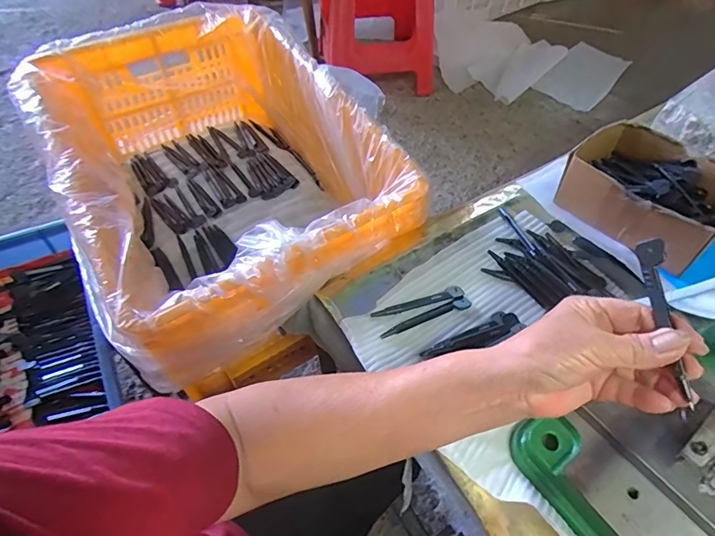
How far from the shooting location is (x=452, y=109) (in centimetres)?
146.7

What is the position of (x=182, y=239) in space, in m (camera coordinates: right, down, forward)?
(-0.252, -0.042, 0.675)

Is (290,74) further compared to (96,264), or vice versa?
(290,74)

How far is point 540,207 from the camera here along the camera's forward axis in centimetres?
53.5

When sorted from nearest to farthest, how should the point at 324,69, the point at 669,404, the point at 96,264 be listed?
the point at 669,404 → the point at 96,264 → the point at 324,69

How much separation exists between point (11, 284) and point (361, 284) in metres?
0.550

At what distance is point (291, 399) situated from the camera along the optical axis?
0.311 metres

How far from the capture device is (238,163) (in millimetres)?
772

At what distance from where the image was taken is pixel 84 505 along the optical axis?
0.681 ft

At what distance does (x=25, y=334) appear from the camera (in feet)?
2.101

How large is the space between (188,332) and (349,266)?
0.174 metres

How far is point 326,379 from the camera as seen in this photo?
323 mm

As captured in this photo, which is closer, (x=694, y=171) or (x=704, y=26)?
(x=694, y=171)

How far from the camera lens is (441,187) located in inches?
50.15

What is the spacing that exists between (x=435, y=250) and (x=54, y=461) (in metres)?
0.379

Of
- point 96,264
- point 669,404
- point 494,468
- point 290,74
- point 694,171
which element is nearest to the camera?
point 669,404

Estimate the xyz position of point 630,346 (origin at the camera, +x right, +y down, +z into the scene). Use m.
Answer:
(0.164, 0.047, 0.269)

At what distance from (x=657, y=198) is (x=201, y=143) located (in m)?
0.695

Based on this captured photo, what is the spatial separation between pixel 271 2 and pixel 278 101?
4.286 ft

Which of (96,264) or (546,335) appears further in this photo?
(96,264)

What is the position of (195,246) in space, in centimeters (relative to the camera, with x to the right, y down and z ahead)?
(-23.6, -3.2, 68.4)

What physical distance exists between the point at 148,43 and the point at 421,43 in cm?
90.6

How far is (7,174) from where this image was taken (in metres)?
1.183
